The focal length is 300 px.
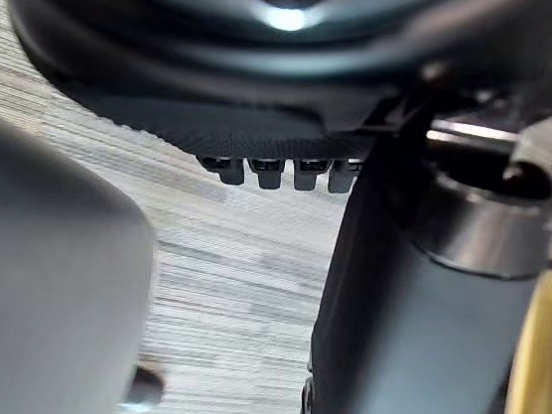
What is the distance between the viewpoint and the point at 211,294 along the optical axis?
1.861 feet

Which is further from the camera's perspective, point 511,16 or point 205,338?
point 205,338

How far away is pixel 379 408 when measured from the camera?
0.04 meters

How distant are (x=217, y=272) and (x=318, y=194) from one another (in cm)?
27.4

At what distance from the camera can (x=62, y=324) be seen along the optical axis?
5.10 inches

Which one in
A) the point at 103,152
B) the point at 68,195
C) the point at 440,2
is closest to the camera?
the point at 440,2

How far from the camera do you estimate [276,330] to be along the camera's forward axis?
60.4cm

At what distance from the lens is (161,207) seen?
54.7cm

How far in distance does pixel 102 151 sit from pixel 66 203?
0.44 m

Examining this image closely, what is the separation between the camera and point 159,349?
53.0cm

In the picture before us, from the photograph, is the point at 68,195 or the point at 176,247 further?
the point at 176,247

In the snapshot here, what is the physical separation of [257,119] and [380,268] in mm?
32

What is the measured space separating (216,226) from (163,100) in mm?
541

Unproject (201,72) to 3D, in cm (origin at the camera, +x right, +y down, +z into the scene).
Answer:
(-1.1, -2.0, 4.5)

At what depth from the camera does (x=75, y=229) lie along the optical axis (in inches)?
5.59

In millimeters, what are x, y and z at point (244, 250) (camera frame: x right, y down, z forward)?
(-63, 89, 595)

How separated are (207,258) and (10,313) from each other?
0.46 metres

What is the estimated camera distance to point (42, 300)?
0.12 meters

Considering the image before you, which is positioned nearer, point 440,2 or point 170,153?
point 440,2

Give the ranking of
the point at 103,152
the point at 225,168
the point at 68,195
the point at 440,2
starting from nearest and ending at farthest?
the point at 440,2 → the point at 225,168 → the point at 68,195 → the point at 103,152

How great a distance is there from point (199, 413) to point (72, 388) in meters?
0.52

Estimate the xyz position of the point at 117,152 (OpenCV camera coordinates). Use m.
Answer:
(-0.271, -0.092, 0.529)

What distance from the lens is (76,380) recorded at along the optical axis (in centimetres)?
13.4
